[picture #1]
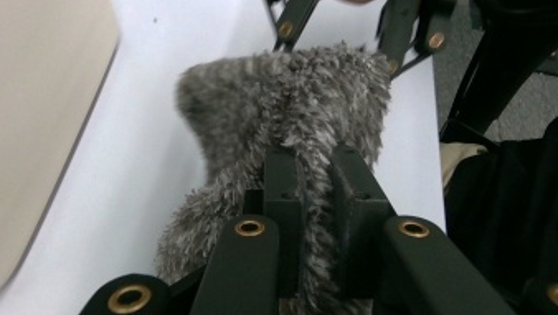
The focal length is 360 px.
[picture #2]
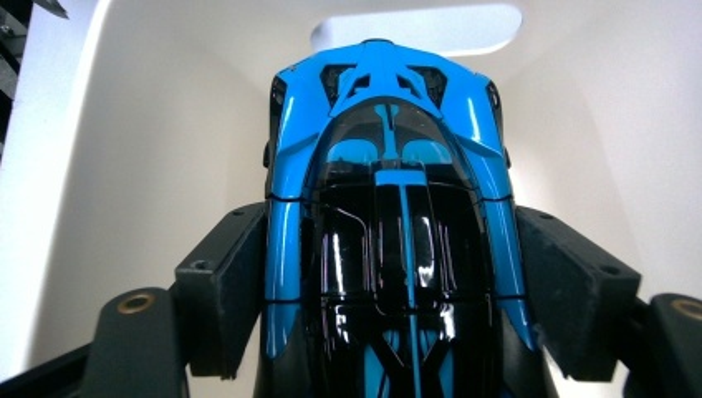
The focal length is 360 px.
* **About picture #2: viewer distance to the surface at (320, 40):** 26.1 cm
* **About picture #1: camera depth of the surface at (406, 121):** 30.0 cm
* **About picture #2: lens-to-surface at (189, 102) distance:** 24.0 cm
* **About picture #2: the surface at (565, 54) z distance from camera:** 25.1 cm
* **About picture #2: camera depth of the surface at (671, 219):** 21.2 cm
